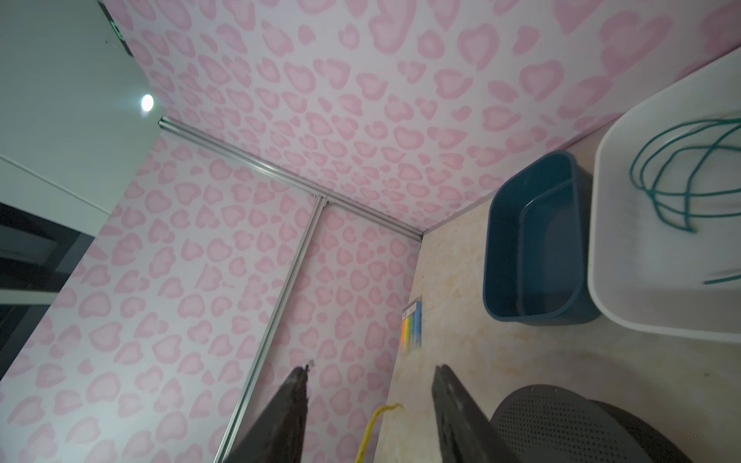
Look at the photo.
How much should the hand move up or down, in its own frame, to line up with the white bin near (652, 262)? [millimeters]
69 mm down

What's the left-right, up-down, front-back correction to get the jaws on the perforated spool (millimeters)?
190 mm to the right, 202 mm down and 96 mm forward

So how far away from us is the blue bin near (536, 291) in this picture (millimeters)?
roughly 415 mm

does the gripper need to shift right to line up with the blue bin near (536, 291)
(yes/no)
yes

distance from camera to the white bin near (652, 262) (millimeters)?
roughly 286 mm

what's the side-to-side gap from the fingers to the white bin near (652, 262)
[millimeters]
318 mm to the right

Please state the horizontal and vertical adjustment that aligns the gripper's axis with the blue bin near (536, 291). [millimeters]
273 mm to the right and 178 mm down

